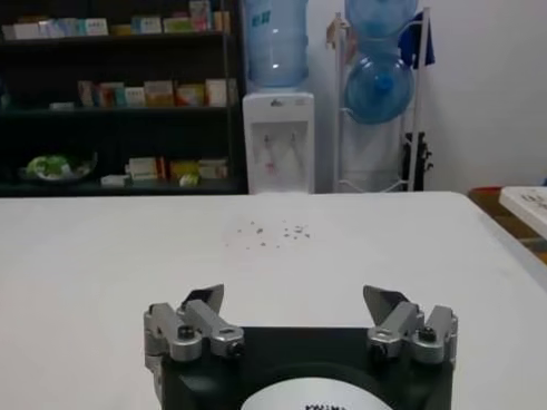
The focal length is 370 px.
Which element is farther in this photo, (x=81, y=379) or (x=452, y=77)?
(x=452, y=77)

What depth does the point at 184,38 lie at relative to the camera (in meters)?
1.615

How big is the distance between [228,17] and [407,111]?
3.149 feet

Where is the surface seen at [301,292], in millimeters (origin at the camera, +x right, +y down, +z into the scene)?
(29, 91, 381)

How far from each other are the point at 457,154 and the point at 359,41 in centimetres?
82.1

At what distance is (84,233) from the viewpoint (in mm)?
542

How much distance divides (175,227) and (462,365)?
0.405 metres

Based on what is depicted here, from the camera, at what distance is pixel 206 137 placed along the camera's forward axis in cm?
193.4

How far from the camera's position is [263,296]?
0.377 metres

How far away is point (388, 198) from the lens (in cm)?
60.6

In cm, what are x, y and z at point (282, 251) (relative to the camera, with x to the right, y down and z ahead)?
(1.1, 5.9, 46.4)

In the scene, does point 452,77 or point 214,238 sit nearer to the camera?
point 214,238

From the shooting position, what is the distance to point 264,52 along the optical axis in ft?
4.993

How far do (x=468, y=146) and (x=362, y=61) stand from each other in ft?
2.515

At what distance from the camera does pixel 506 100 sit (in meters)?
1.750

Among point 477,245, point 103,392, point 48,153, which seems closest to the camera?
point 103,392

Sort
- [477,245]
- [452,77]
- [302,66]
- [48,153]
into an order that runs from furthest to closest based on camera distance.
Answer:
[48,153] > [452,77] > [302,66] > [477,245]

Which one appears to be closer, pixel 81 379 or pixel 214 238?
pixel 81 379

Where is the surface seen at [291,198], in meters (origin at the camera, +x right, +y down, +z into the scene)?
(0.031, -0.010, 0.628)

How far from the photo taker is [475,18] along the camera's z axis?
1634 mm

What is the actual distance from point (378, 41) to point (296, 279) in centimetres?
134.3

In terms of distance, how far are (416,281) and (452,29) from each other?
5.547 feet

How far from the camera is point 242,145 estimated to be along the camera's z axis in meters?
1.898
